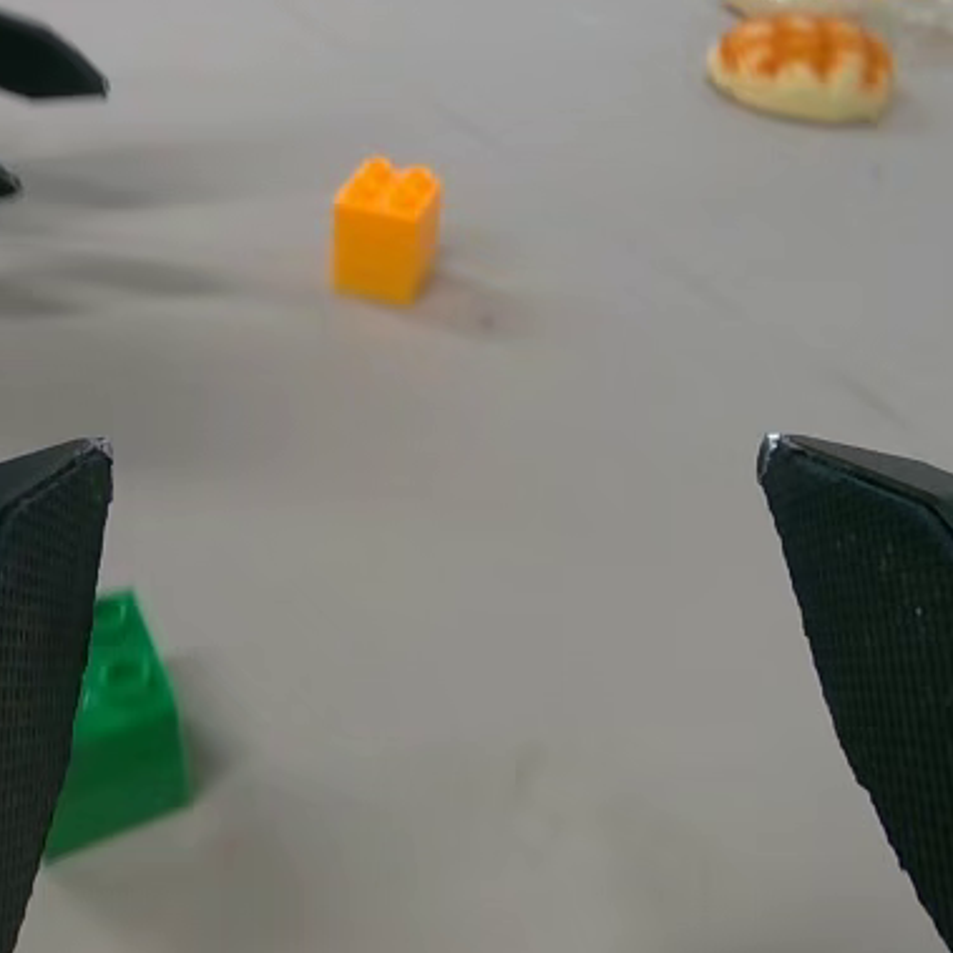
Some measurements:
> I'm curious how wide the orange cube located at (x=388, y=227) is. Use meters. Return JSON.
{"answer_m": 0.037}
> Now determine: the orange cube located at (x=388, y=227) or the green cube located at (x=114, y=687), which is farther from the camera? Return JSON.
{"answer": "orange cube"}
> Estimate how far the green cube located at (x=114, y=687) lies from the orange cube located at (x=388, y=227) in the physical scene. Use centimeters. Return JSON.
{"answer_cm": 19.4}
